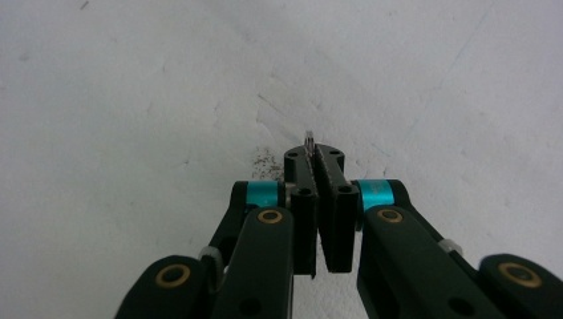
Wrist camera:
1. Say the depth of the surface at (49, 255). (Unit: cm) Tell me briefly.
Seen from the camera, the surface at (49, 255) lies at a depth of 11.6cm.
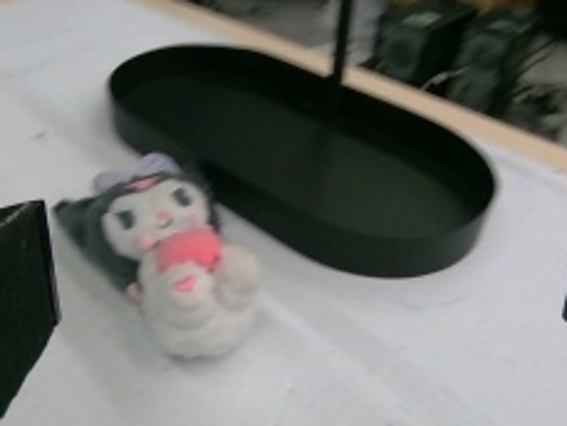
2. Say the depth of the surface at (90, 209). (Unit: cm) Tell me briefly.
Seen from the camera, the surface at (90, 209) lies at a depth of 26.3cm.
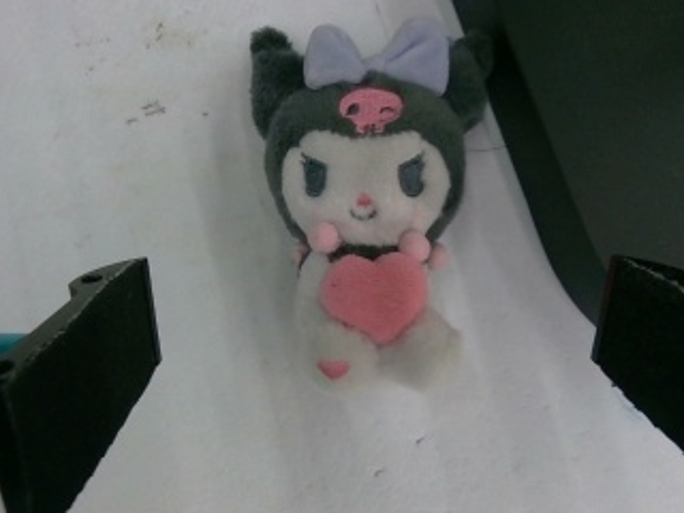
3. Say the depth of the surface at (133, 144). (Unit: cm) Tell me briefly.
Seen from the camera, the surface at (133, 144) lies at a depth of 17.9cm.
